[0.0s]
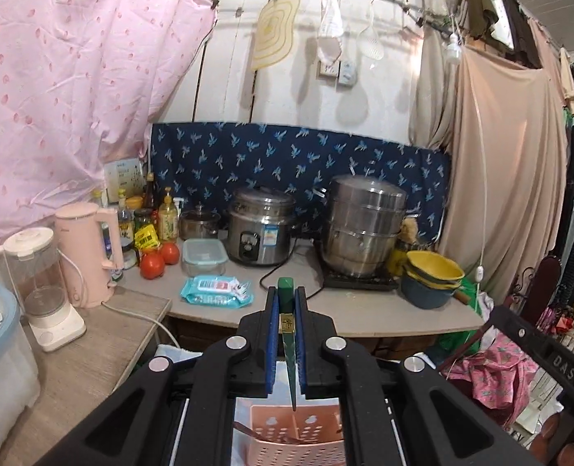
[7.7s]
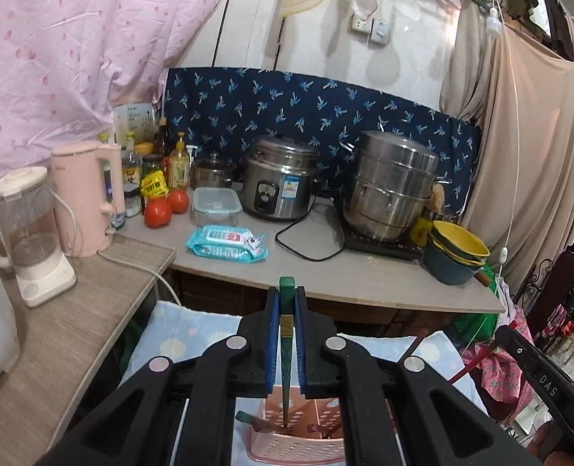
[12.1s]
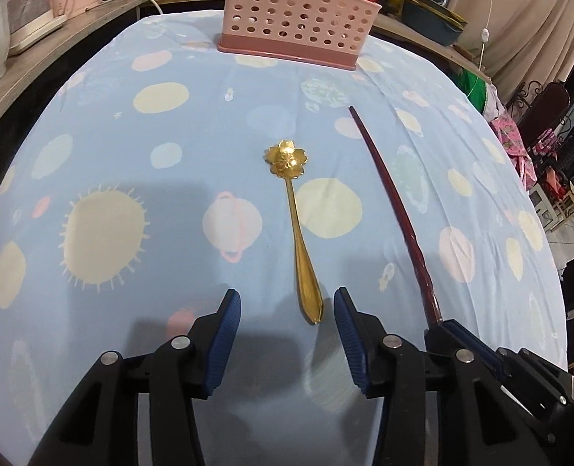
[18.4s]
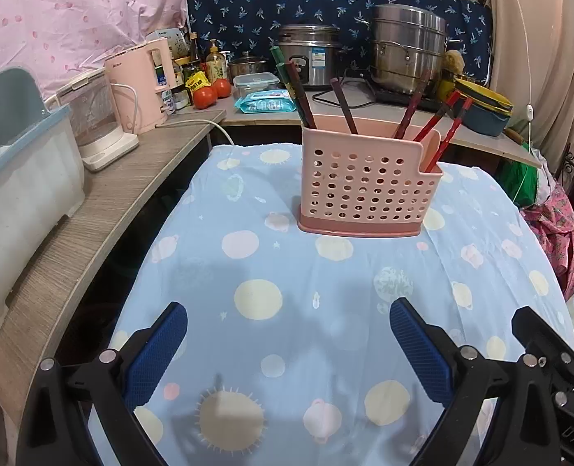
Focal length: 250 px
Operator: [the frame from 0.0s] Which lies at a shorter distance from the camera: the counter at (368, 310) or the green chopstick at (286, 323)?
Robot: the green chopstick
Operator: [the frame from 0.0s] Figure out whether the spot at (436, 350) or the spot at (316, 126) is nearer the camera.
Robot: The spot at (436, 350).
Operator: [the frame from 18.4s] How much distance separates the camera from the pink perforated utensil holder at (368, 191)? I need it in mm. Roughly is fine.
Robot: Estimated at 290 mm.
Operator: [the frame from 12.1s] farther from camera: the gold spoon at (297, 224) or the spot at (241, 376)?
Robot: The gold spoon at (297, 224) lies farther out.
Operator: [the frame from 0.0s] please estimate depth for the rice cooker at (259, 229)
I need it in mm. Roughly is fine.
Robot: Around 846 mm.
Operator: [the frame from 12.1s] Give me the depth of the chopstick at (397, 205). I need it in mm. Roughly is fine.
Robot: The chopstick at (397, 205) sits about 174 mm away.
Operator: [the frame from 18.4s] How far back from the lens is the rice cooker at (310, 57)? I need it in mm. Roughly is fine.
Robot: That's 713 mm.
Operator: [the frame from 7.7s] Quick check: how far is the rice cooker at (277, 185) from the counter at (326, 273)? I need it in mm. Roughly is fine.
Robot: Looks like 308 mm.
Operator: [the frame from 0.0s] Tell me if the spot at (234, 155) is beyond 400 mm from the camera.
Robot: yep
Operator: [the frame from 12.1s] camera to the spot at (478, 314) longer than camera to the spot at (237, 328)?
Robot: yep
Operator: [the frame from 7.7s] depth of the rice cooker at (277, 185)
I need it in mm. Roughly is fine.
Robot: I'd estimate 768 mm.
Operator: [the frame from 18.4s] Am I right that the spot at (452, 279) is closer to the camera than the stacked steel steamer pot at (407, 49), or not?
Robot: yep
